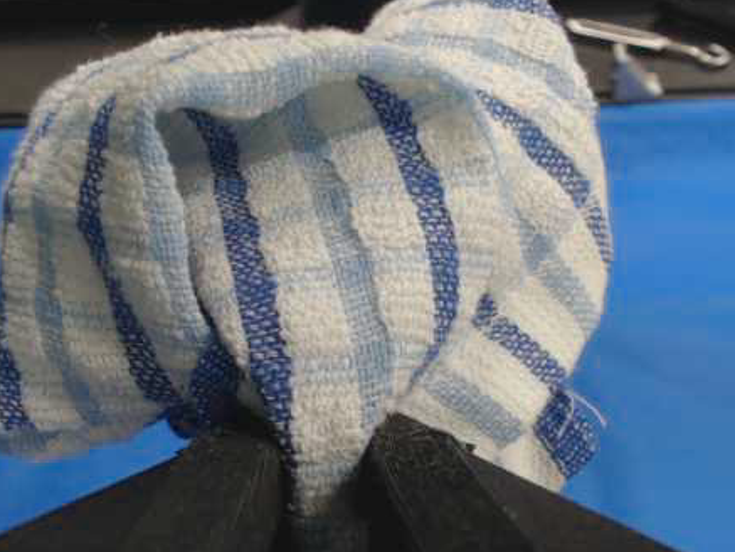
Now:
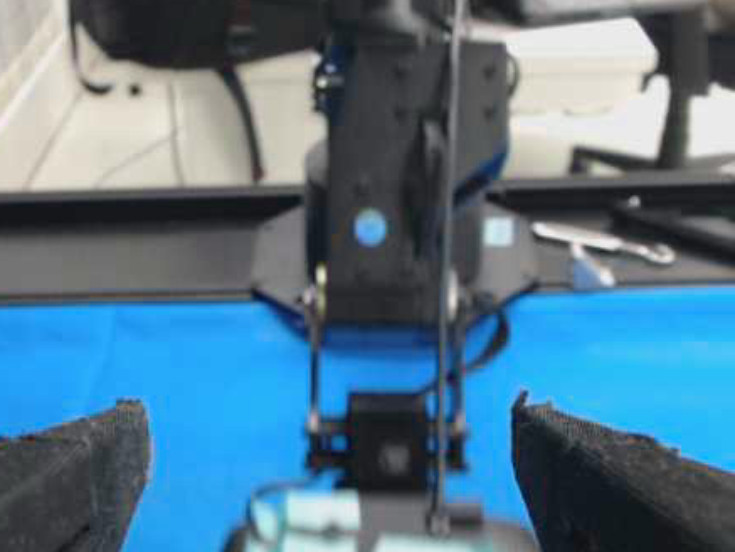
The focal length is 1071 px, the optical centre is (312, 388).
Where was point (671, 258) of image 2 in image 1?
[726, 59]
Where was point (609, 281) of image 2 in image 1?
[656, 90]
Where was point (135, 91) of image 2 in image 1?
out of view
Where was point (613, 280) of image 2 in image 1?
[660, 87]
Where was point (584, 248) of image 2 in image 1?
[628, 48]
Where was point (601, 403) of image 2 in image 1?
[646, 237]
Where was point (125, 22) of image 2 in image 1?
out of view
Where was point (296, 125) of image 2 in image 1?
out of view
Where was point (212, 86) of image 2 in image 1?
out of view
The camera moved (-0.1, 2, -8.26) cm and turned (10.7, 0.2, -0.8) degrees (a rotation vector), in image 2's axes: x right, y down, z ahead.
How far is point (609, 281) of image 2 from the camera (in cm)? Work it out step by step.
Same point in image 1: (656, 90)
Lens distortion: small
Corrected for the turn = (656, 90) rotated by (-10.7, -0.2, 0.8) degrees = (643, 302)
Parallax in x = 643 - 609 = 34 px
Pixels from centre = 643 - 312 = 331 px
Depth = (focal length × move right - pixels from centre × move ahead) / parallax = (1071 × (-0.1) - 331 × (-8.26)) / 34 = (-107.1 - (-2734.06)) / 34 = 2626.96 / 34 = 77.3 cm
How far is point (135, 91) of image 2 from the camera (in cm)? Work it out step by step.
Same point in image 1: out of view, so can't triangulate
Depth by eye ≈ 158.5 cm
